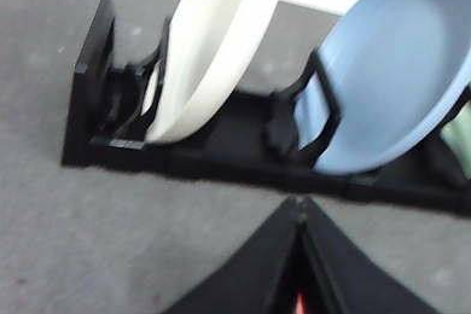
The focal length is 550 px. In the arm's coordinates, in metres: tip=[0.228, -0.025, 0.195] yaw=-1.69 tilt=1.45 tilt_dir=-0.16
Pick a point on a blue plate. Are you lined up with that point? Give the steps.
Blue plate: at (403, 60)
Going straight down, the gripper lands: below the image
Error right in the image ≈ 0.113 m
Error up in the image ≈ 0.322 m
Image right, in the arm's axes = (cos(yaw), sin(yaw)) = (cos(-1.69), sin(-1.69)) = (-0.119, -0.993)
Image up, in the arm's axes = (-sin(yaw), cos(yaw)) = (0.993, -0.119)
Move = error right × image right + error up × image up = 0.113 × (-0.119, -0.993) + 0.322 × (0.993, -0.119) = (0.306, -0.151) m
New position = tip + move = (0.228, -0.025) + (0.306, -0.151) = (0.534, -0.176) m
Distance to move = √(0.306² + (-0.151)²) = 0.341 m
Lined up (within 0.02 m)? 0.341 ≥ 0.02, so no
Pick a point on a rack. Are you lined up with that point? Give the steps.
Rack: at (266, 151)
Going straight down, the gripper lands: below the image
Error right in the image ≈ 0.025 m
Error up in the image ≈ 0.287 m
Image right, in the arm's axes = (cos(yaw), sin(yaw)) = (cos(-1.69), sin(-1.69)) = (-0.119, -0.993)
Image up, in the arm's axes = (-sin(yaw), cos(yaw)) = (0.993, -0.119)
Move = error right × image right + error up × image up = 0.025 × (-0.119, -0.993) + 0.287 × (0.993, -0.119) = (0.282, -0.059) m
New position = tip + move = (0.228, -0.025) + (0.282, -0.059) = (0.510, -0.084) m
Distance to move = √(0.282² + (-0.059)²) = 0.288 m
Lined up (within 0.02 m)? 0.288 ≥ 0.02, so no
